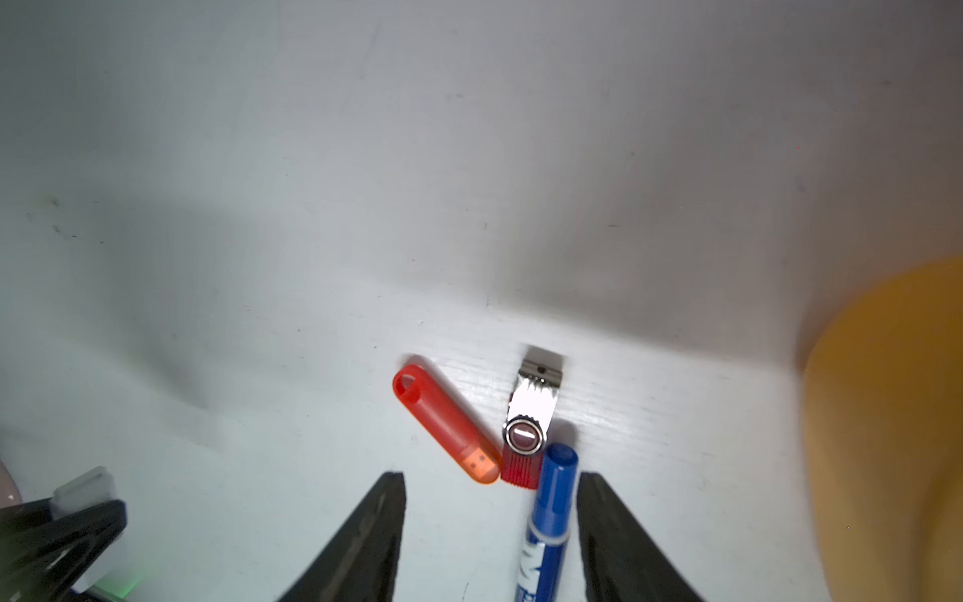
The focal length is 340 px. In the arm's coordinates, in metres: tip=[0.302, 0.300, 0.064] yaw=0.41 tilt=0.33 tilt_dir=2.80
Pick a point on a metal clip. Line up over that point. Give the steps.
Metal clip: pixel (531, 417)
Where the gripper would land: (512, 396)
Gap right in the picture ≈ 0.009 m
Gap up in the picture ≈ -0.006 m
Picture right, in the arm's axes = (cos(yaw), sin(yaw)) = (cos(0.41), sin(0.41)) = (0.917, 0.399)
Picture up, in the arm's axes = (-sin(yaw), cos(yaw)) = (-0.399, 0.917)
Move = gap right · picture right + gap up · picture up = 0.009 · (0.917, 0.399) + (-0.006) · (-0.399, 0.917) = (0.011, -0.002) m
New position = tip + move = (0.302, 0.300) + (0.011, -0.002) = (0.313, 0.298) m
Length of the move = √(0.011² + (-0.002)²) = 0.011 m
Lined up before the move (within 0.02 m)? 0.011 < 0.02, so yes
